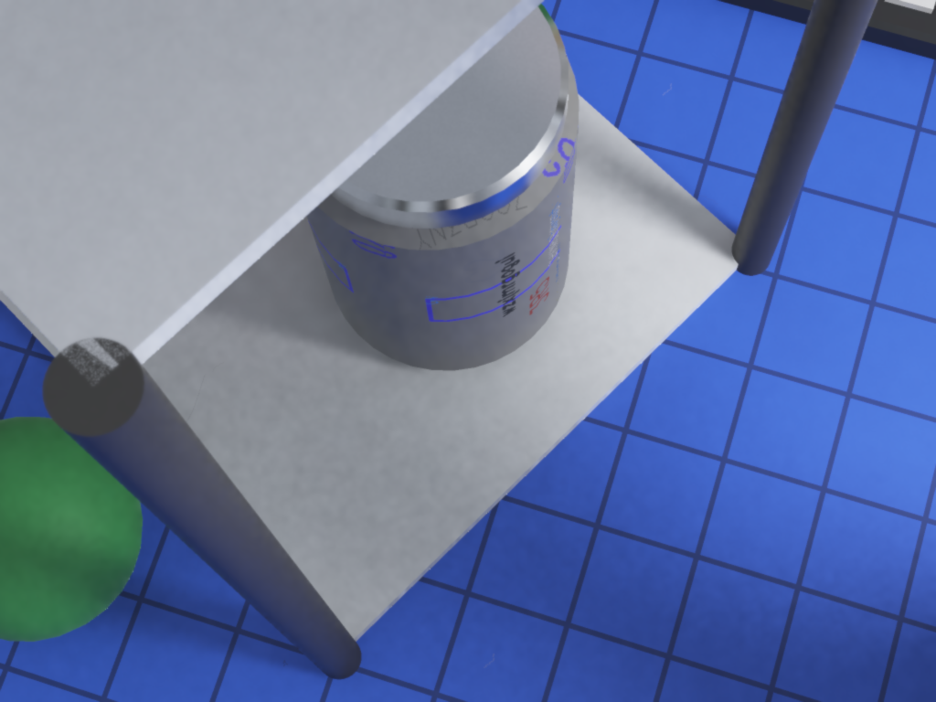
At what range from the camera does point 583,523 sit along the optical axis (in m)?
0.525

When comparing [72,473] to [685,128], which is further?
[685,128]

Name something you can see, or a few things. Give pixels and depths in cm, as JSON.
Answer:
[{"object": "jar", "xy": [462, 212], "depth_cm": 41.1}]

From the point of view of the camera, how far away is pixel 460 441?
1.731 feet

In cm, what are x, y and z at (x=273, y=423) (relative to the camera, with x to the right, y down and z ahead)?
(-6.2, 2.3, 53.1)

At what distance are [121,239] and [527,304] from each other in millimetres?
276

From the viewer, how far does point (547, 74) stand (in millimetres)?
415

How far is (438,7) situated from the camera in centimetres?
23.6

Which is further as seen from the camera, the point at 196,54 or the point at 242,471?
the point at 242,471

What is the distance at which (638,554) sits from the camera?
0.521 m

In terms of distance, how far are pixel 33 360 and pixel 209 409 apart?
0.208 ft

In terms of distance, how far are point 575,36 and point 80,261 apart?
0.372 meters

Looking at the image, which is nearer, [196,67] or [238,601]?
[196,67]

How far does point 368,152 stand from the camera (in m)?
0.234

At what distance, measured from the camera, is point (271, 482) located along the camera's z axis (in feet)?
1.725

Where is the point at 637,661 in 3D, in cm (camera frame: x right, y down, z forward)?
(5.2, 9.6, 51.1)

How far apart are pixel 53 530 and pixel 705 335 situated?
21.5cm

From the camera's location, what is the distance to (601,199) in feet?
1.805
